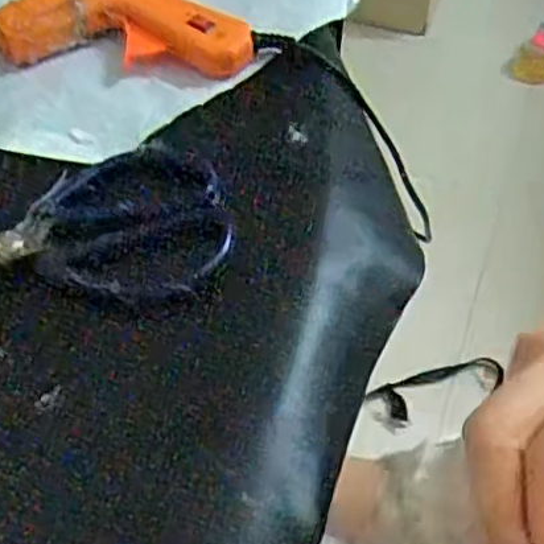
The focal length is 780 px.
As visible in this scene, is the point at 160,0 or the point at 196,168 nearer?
the point at 196,168

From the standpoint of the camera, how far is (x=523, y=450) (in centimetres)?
24.2

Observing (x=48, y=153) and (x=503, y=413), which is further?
(x=48, y=153)

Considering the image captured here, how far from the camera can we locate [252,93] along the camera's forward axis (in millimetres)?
424

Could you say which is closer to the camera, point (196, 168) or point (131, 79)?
point (196, 168)

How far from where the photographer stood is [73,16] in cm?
44.6

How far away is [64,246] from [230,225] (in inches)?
3.08

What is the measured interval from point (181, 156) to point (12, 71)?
0.391ft

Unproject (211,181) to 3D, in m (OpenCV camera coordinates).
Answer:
(-0.030, -0.045, 0.392)

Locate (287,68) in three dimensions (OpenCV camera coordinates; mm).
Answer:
(9, -114, 438)

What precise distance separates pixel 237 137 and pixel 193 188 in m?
0.04

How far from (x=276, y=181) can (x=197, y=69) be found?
8.8cm

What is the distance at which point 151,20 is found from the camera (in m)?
0.44

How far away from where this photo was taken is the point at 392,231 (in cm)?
40.1

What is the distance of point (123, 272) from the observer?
0.37 meters

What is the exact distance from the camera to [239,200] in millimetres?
387

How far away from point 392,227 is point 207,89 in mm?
128

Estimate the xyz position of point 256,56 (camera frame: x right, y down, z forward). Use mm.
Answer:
(-8, -121, 439)

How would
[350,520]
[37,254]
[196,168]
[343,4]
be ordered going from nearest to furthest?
[37,254] < [196,168] < [343,4] < [350,520]

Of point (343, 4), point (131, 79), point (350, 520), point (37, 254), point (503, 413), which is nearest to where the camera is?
point (503, 413)

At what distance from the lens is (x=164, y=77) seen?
0.44m

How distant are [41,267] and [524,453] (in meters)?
0.23

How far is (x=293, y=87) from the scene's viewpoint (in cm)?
43.0
